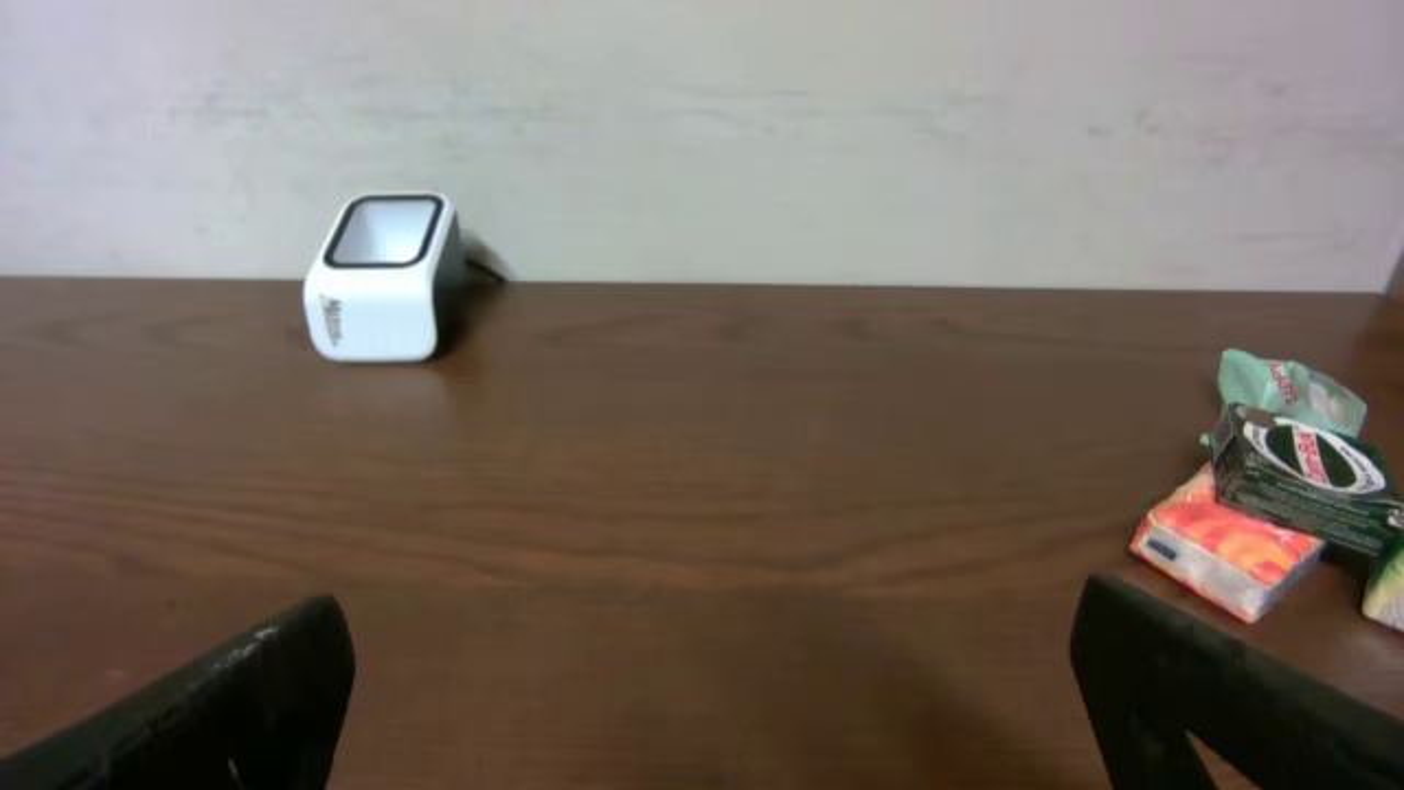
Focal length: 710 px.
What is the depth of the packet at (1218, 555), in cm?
32.3
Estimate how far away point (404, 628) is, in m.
0.30
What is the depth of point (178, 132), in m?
0.57
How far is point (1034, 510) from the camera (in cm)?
36.3
